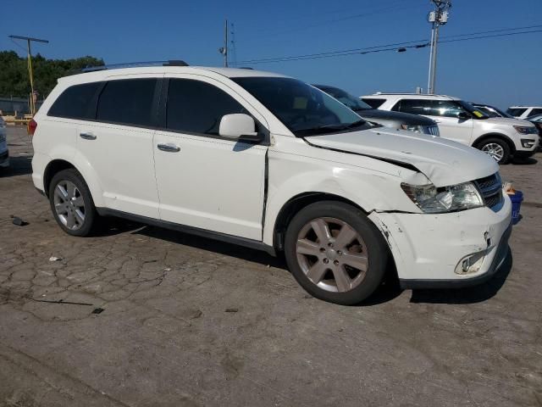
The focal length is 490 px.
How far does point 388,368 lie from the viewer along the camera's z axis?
2.92 m

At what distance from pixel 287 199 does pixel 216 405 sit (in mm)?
1653

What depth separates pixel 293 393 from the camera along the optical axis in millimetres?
2688

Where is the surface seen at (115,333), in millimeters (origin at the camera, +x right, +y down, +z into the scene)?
(-1048, 876, 3309)

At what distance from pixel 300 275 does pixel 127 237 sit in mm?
2449

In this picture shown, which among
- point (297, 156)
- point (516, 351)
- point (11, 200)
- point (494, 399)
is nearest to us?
point (494, 399)

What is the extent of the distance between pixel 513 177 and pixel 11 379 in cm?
1040

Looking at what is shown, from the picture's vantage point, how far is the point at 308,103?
4531 millimetres

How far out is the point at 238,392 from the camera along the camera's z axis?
2693 millimetres

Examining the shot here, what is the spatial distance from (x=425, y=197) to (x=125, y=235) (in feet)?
11.6

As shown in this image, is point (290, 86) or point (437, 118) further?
point (437, 118)

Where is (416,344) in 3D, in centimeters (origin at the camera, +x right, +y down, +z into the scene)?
(94, 92, 319)

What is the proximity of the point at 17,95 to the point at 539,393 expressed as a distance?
229ft

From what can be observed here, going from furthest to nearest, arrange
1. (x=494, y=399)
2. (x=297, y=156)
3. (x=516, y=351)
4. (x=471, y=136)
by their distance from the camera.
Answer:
1. (x=471, y=136)
2. (x=297, y=156)
3. (x=516, y=351)
4. (x=494, y=399)

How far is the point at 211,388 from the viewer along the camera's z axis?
8.94 feet

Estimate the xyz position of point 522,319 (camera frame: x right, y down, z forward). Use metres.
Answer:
(1.81, 0.83, 3.54)

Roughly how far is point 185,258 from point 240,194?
3.81ft

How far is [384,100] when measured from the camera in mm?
12594

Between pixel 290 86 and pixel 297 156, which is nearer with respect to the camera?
pixel 297 156

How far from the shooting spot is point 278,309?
3.68 m

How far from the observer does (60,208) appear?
547cm

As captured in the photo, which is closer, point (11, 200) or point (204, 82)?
point (204, 82)

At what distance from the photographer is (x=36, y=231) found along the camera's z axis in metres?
5.71
